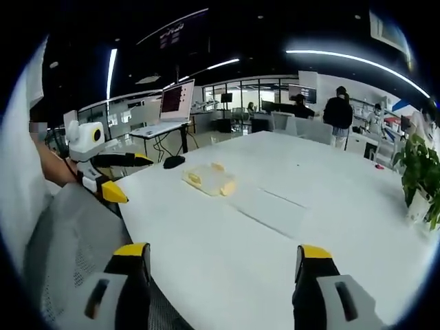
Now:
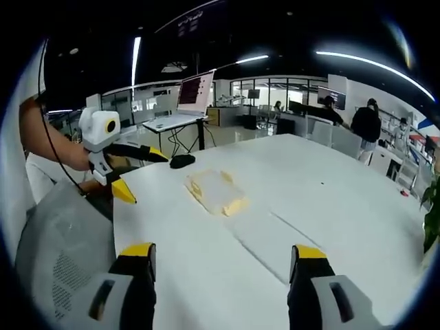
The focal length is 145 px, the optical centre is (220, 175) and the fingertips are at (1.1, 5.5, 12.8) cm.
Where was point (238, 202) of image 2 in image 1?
[232, 183]
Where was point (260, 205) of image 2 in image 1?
[251, 185]
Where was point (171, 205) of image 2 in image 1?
[174, 194]
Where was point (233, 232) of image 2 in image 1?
[233, 206]
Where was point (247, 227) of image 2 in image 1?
[244, 201]
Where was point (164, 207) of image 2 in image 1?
[167, 197]
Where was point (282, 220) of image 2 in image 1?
[271, 193]
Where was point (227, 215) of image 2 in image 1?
[224, 195]
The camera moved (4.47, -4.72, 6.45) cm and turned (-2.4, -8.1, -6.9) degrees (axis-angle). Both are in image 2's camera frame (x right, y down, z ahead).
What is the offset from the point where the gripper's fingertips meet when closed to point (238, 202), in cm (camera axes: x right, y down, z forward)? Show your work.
Same point in image 1: (232, 183)
Lens distortion: small
Corrected for the turn = (232, 183) rotated by (2.4, 8.1, 6.9) degrees = (252, 180)
Parallax in y = 180 - 202 = -22 px
Pixels from centre = 180 - 175 = 5 px
Depth = (focal length · move down - pixels from centre · move ahead) / parallax = (145 · (-4.72) - 5 · 6.45) / (-22) = (-684.4 - 32.25) / (-22) = -716.65 / (-22) = 32.6 cm
Right of the camera ≈ 4.1 cm
Down from the camera ≈ 6.2 cm
Offset = (right, down, depth) - fingertips = (4.1, 6.2, 32.6) - (1.1, 5.5, 12.8) = (3.0, 0.7, 19.8) cm
Is that point where the fingertips would close? no
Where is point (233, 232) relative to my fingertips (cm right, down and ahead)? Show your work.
Same point in image 1: (233, 206)
Lens distortion: too large to triangulate
Estimated depth ≈ 26.8 cm
Right of the camera ≈ 2.5 cm
Down from the camera ≈ 11.2 cm
Offset = (right, down, depth) - fingertips = (2.5, 11.2, 26.8) - (1.1, 5.5, 12.8) = (1.4, 5.7, 14.0) cm
Is that point where the fingertips would close? no
